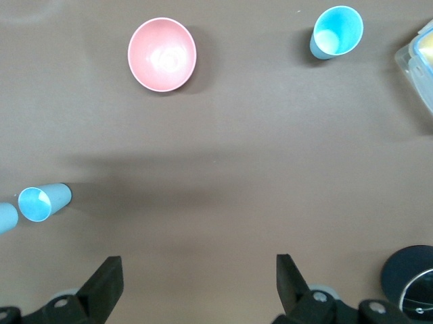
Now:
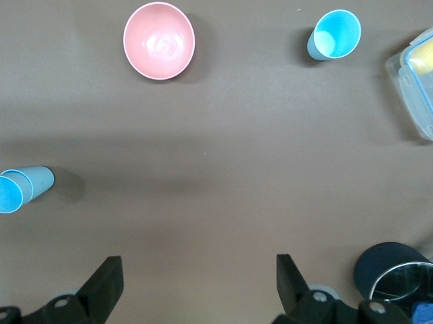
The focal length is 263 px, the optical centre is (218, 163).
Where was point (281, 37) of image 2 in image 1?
[282, 40]
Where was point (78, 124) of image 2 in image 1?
[91, 141]
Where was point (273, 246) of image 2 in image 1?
[291, 254]
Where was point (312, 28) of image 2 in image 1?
[312, 27]
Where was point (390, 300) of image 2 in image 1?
[423, 310]
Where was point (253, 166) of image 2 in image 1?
[264, 171]
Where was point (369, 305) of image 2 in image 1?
on the gripper
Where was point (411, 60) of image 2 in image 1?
[420, 50]
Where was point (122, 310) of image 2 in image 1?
out of view
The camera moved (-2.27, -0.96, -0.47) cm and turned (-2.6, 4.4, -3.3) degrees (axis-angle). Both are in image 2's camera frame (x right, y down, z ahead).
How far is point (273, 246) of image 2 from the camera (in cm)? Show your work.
In image 1: (291, 254)
Lens distortion: small
With the camera's turn undone = (291, 254) rotated by (2.6, -4.4, 3.3) degrees = (264, 243)
Shift in x = 264 - 273 = -9 px, too small to triangulate
Depth ~ 60.7 cm
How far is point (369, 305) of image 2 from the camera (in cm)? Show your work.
In image 1: it moves with the camera, so can't triangulate
Depth ~ 9.7 cm
